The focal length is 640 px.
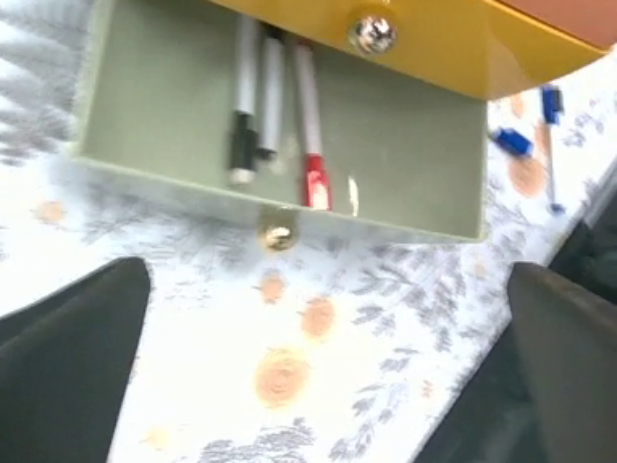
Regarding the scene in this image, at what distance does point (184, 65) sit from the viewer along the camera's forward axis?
1.116 feet

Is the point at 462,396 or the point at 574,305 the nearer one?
the point at 574,305

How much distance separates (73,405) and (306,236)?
0.29 m

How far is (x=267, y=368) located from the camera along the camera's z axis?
15.06 inches

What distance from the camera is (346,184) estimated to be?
391 mm

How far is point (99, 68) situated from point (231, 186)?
11.7 centimetres

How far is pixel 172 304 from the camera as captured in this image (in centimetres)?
35.9

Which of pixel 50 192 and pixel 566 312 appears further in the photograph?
pixel 50 192

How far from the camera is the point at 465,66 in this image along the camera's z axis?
31.4cm

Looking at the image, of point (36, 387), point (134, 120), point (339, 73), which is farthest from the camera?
point (339, 73)

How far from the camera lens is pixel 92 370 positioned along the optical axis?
0.398 ft

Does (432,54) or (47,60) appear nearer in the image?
(432,54)

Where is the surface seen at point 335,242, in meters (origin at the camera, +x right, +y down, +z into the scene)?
(0.018, 0.007, 0.412)

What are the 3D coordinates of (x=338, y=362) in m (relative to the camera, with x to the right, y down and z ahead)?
(0.019, 0.082, 0.405)

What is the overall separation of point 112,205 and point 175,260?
46mm

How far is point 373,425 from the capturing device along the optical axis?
413 millimetres

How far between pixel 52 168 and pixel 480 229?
23.1cm

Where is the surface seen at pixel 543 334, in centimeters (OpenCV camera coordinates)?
(4.8, 2.1, 12.7)

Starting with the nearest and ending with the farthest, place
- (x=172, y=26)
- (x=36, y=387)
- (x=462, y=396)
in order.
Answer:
(x=36, y=387), (x=172, y=26), (x=462, y=396)

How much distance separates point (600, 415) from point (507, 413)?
1.301 feet

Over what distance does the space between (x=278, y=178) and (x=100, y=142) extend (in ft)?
0.42

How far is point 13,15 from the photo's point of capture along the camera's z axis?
1.090 ft

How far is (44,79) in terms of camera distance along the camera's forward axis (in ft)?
1.11
